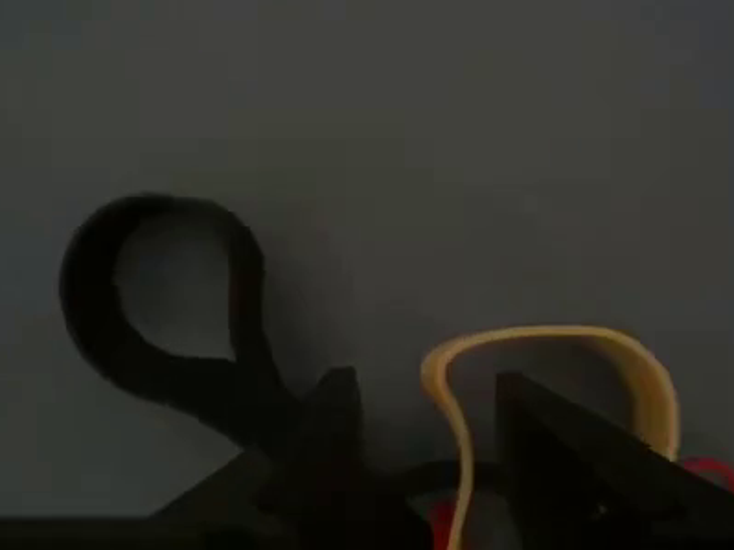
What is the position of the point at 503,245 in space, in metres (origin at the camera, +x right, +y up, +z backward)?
(0.031, 0.007, -0.136)

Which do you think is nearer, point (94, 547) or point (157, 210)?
point (94, 547)

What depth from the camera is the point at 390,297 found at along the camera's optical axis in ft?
0.453

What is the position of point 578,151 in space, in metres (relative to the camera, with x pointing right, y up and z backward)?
(0.048, 0.028, -0.134)

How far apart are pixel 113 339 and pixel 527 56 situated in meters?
0.113

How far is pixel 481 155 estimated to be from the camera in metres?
0.136

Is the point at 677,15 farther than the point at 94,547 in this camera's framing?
Yes

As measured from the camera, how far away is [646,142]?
0.133 m

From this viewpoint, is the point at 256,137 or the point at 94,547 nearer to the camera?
the point at 94,547

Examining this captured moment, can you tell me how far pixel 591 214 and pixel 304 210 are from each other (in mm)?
65

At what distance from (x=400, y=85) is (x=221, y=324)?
0.069m

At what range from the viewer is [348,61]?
13.7cm

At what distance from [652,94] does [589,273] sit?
4.2 cm

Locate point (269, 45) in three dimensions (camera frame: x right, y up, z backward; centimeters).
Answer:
(-2.2, 5.2, -13.7)

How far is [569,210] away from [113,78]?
10.9 centimetres

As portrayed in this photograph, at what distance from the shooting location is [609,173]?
13.4cm

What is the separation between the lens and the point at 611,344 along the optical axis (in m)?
0.128

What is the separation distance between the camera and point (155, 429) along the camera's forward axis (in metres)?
0.143

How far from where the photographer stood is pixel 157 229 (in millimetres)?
140

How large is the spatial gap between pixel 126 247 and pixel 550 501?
109 millimetres

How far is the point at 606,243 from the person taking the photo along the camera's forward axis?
13.5 centimetres
